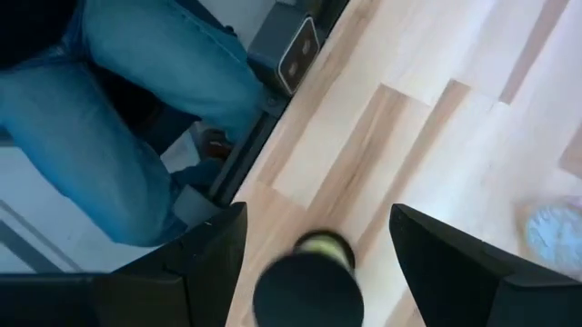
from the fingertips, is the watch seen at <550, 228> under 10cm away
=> No
